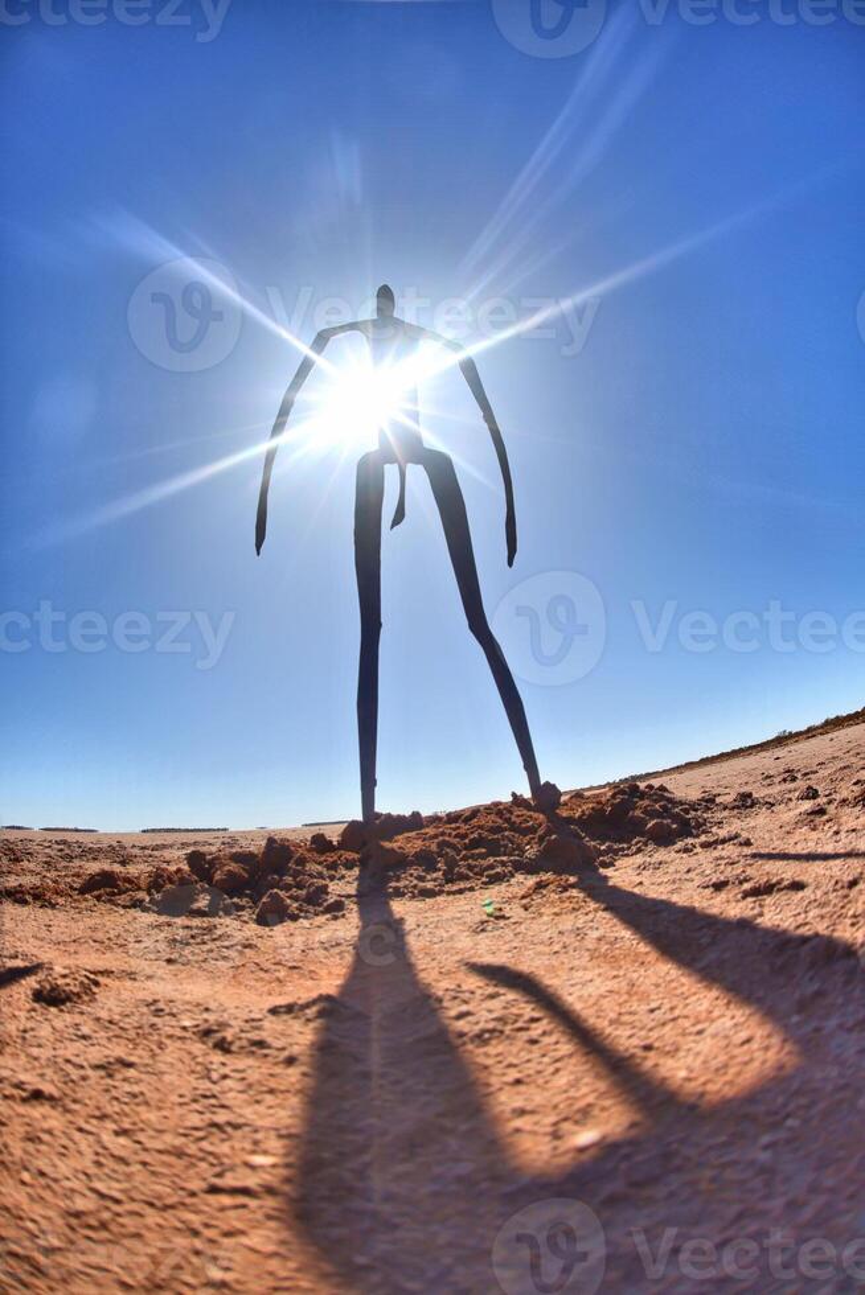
Side to side, the width of the metal figure sculpture is about 0.82m.
Physically, the metal figure sculpture is about 1.74m in length.
Measured from the camera, the metal figure sculpture is 2.39m away.
